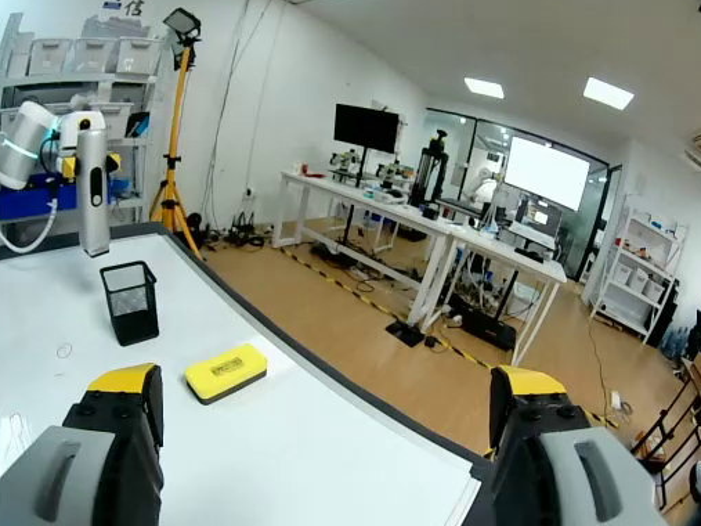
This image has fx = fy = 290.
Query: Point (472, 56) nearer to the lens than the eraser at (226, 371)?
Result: No.
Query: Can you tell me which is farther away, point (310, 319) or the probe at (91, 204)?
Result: Point (310, 319).
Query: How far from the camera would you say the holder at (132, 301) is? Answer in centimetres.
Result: 31 centimetres.
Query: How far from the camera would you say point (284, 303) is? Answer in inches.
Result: 77 inches.
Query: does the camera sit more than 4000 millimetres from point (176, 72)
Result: No.
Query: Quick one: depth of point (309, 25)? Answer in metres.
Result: 2.51 metres.
